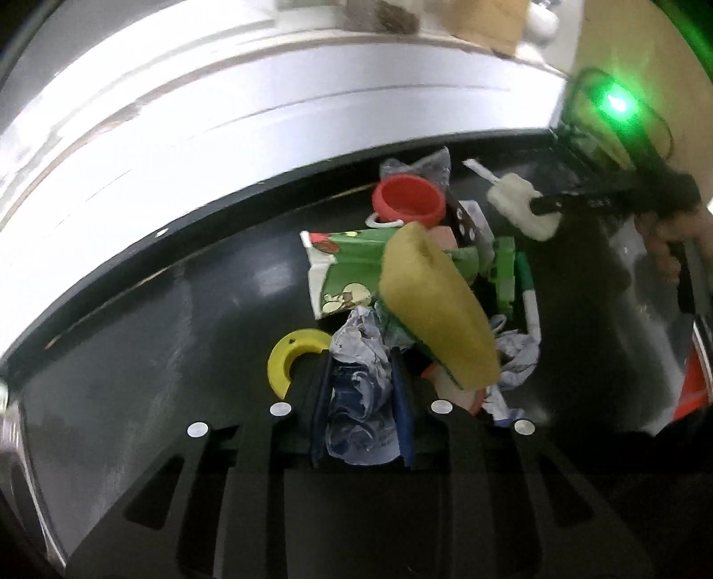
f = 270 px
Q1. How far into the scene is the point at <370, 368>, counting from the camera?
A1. About 4.3 inches.

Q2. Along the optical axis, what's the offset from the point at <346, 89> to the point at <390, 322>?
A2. About -2.7 inches.

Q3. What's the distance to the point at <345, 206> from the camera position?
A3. About 11.2 inches.

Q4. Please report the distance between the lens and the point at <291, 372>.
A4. About 7.6 inches.

